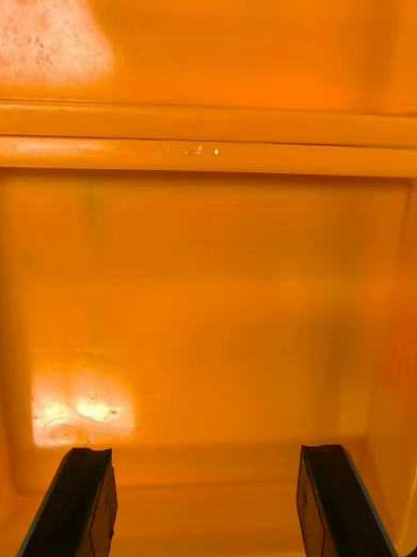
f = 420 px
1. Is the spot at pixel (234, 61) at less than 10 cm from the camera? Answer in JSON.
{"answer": false}
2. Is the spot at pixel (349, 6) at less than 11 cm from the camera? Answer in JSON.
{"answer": false}
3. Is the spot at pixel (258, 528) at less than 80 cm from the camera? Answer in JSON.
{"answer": true}
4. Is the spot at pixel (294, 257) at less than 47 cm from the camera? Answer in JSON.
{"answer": true}
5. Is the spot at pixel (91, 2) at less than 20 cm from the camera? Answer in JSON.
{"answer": false}
